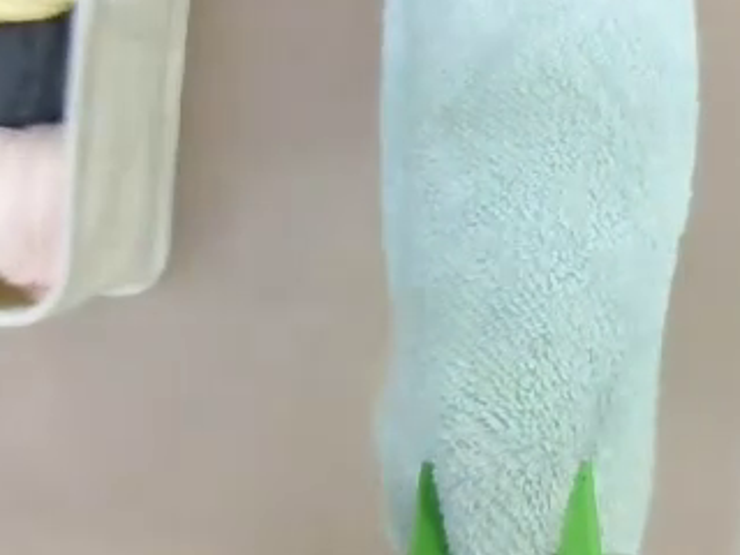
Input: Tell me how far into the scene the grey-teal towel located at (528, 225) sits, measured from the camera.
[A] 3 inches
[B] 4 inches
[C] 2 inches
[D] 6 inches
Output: D
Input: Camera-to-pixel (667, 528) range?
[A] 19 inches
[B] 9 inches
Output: A
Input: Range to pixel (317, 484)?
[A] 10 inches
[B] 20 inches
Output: B
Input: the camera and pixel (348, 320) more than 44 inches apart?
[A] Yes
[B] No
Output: B
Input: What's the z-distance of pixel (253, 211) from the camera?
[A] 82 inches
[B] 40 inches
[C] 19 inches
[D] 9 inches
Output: C
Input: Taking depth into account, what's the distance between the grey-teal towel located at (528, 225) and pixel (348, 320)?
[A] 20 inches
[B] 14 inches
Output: B
